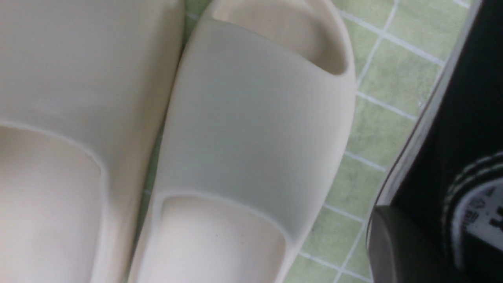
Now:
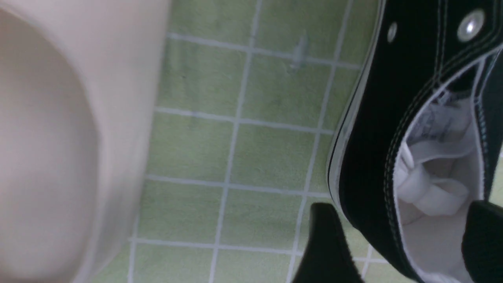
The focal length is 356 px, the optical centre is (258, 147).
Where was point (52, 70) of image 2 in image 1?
[226, 211]
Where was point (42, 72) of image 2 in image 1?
[219, 211]
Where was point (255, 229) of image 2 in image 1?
out of view
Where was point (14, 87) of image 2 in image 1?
[197, 217]
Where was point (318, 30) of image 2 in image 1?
hidden
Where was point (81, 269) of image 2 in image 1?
out of view
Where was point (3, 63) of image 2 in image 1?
[197, 201]
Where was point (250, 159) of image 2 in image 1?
out of view
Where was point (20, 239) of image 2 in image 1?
out of view
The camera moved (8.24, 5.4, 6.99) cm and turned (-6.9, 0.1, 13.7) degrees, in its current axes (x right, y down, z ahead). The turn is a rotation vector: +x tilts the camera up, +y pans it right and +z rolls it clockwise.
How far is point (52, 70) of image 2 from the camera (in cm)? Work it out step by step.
Match in image 1: (226, 211)
Lens distortion: small
Corrected for the turn = (226, 211) rotated by (6.9, -0.1, -13.7) degrees = (237, 174)
Shift in x = 237 − 52 = 185 px
Pixels from centre = 237 − 258 = -21 px
Depth = (focal length × move right − pixels from centre × move ahead) ÷ shift = (356 × 8.24 − (-21) × 6.99) ÷ 185 = (2933.44 − (-146.79)) ÷ 185 = 3080.23 ÷ 185 = 16.6 cm
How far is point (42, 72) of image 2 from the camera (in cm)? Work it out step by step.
Match in image 1: (219, 211)
Lens distortion: small
Corrected for the turn = (219, 211) rotated by (6.9, -0.1, -13.7) degrees = (230, 175)
Shift in x = 230 − 42 = 188 px
Pixels from centre = 230 − 258 = -28 px
Depth = (focal length × move right − pixels from centre × move ahead) ÷ shift = (356 × 8.24 − (-28) × 6.99) ÷ 188 = (2933.44 − (-195.72)) ÷ 188 = 3129.16 ÷ 188 = 16.6 cm
